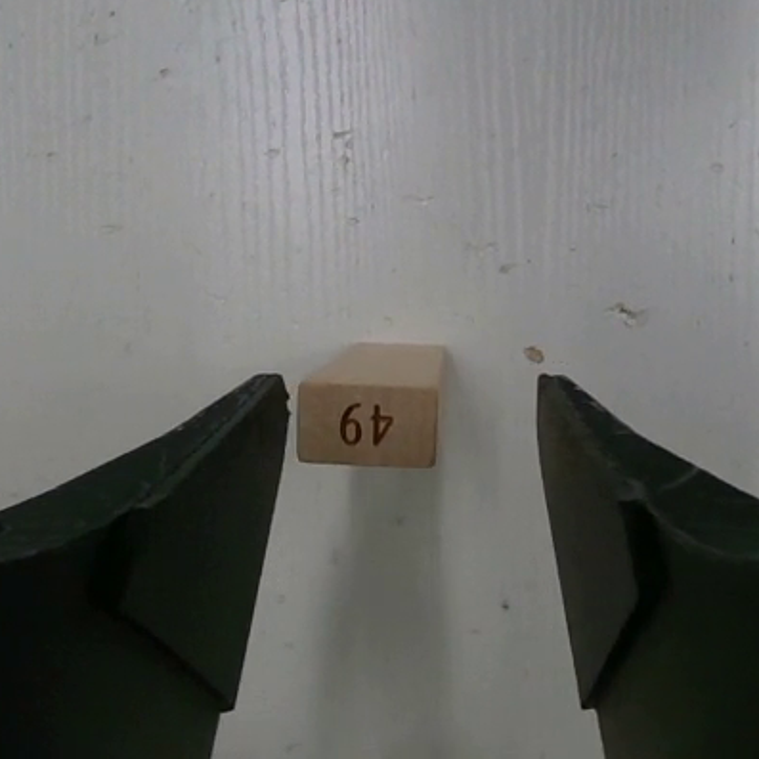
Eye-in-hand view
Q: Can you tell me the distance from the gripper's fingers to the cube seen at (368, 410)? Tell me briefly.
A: Roughly 0.020m.
